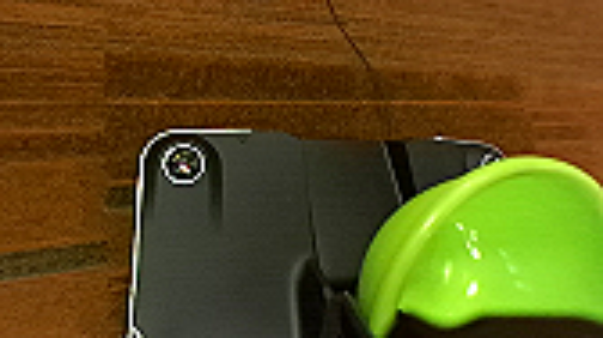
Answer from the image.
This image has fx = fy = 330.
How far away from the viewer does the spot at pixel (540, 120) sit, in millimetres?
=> 1121 mm
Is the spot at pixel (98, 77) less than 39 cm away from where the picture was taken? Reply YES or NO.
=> NO
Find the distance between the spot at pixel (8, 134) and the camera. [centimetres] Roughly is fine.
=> 63 cm
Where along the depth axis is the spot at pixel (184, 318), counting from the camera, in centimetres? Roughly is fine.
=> 40 cm
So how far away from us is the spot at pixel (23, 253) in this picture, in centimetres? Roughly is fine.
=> 59 cm
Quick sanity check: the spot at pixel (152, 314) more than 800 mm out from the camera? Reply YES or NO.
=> NO
